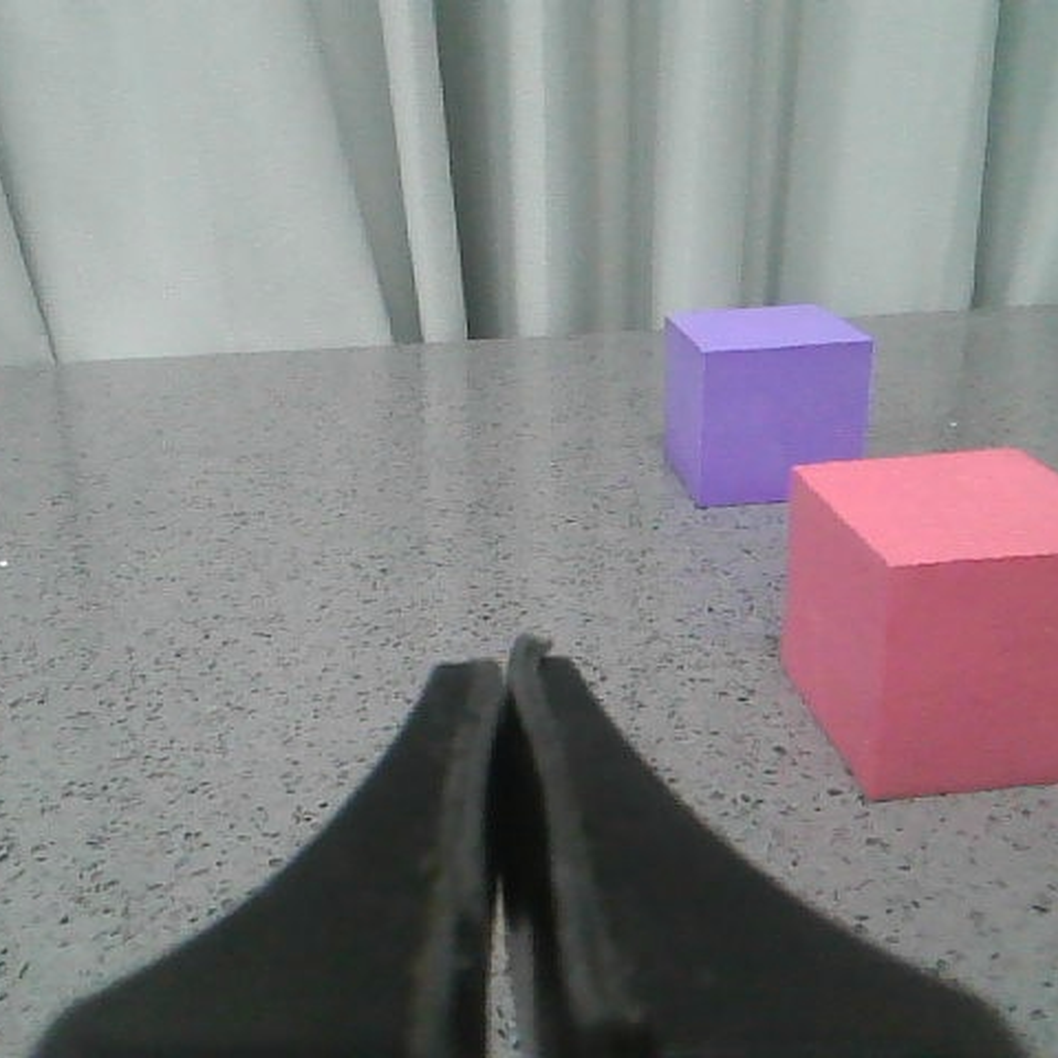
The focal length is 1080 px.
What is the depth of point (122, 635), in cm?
32.8
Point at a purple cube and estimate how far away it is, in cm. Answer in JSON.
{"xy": [765, 384], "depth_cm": 38.1}
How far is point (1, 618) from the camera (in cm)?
34.4
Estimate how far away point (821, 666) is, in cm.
26.6
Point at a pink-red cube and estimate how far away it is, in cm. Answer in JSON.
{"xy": [970, 596], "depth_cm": 22.4}
